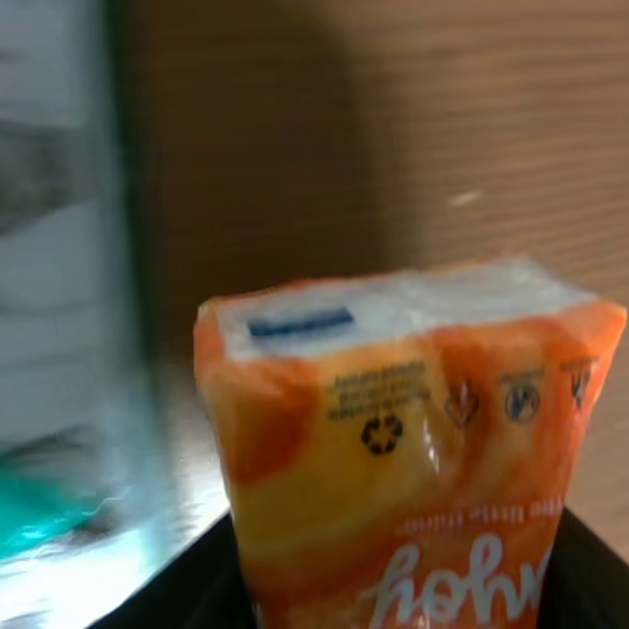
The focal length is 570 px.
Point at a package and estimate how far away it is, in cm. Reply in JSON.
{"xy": [402, 385], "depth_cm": 6.0}
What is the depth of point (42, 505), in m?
0.110
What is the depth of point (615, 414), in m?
0.172
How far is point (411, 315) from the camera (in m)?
0.068
